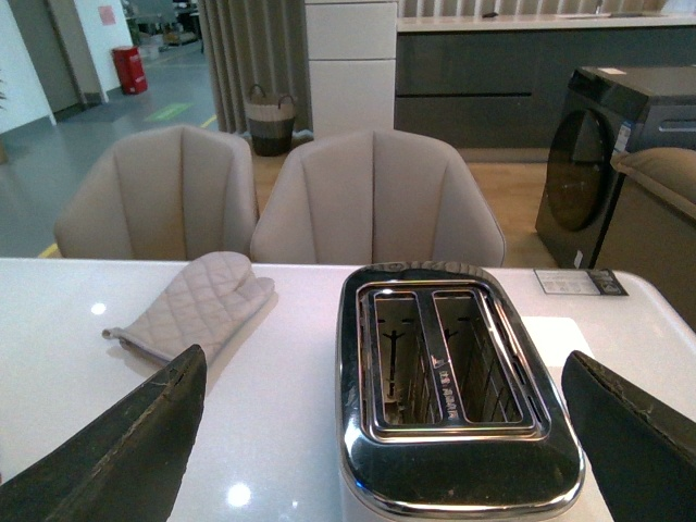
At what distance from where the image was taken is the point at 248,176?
3.001 feet

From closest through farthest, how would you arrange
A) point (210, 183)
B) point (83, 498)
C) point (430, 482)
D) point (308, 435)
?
1. point (83, 498)
2. point (430, 482)
3. point (308, 435)
4. point (210, 183)

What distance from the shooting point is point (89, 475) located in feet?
0.205

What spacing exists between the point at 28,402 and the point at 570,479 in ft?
1.964

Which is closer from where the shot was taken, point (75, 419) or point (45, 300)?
point (75, 419)

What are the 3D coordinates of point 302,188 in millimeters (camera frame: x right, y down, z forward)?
(-92, -157, 884)

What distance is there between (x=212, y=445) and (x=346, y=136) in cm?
65.1

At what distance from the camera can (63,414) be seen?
516 mm

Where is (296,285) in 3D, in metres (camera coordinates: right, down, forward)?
(-0.089, 0.034, 0.746)

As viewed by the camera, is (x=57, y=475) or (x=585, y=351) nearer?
(x=57, y=475)

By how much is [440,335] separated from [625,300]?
1.663 ft

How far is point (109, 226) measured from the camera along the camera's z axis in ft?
3.231

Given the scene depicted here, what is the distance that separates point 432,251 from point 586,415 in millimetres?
834

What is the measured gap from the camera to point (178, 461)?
86 millimetres

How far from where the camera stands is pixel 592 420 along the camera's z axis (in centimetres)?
8.9

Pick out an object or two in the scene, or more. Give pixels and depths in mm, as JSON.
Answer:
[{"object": "oven mitt", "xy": [197, 306], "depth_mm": 643}, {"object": "toaster", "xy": [451, 404], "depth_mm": 292}]

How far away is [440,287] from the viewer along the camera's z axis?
403 millimetres

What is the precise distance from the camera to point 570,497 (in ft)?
0.782
